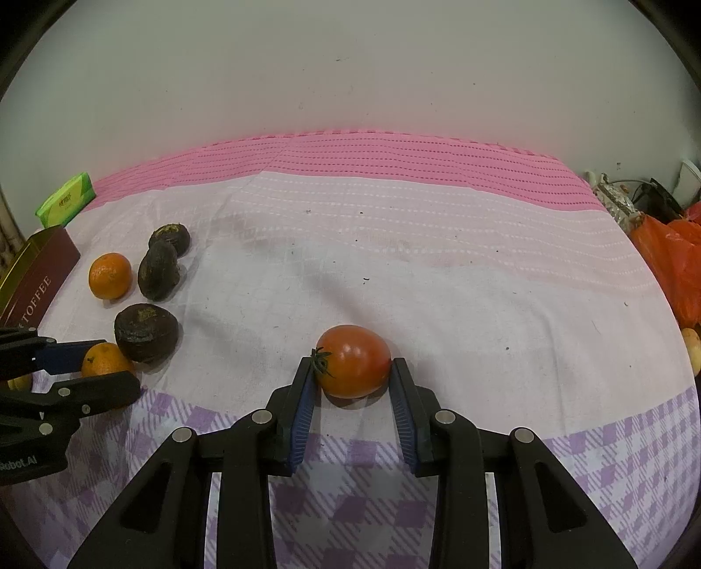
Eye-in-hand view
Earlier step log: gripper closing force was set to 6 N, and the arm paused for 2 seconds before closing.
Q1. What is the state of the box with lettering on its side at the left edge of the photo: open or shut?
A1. Open

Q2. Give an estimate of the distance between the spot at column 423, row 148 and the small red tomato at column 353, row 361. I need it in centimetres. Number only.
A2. 32

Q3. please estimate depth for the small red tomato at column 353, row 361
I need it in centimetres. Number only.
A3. 10

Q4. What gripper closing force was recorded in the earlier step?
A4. The gripper closing force was set to 6 N.

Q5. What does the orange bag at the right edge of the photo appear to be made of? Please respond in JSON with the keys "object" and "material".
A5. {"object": "orange bag", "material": "plastic"}

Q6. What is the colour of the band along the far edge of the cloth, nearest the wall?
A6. Pink

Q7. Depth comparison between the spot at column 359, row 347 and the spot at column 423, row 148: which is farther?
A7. spot at column 423, row 148

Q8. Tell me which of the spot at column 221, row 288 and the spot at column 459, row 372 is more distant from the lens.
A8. spot at column 221, row 288

